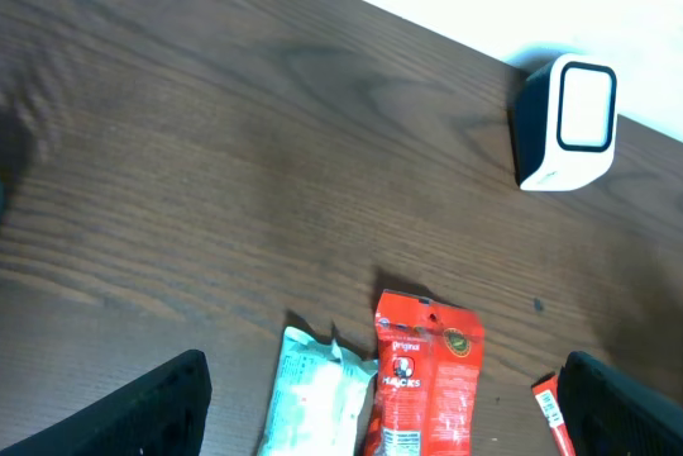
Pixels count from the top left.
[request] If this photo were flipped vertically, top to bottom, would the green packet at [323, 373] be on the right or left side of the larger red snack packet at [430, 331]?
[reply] left
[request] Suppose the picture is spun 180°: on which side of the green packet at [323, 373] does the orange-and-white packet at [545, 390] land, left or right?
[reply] left
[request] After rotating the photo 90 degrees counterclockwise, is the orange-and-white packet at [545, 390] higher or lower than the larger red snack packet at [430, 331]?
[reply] higher
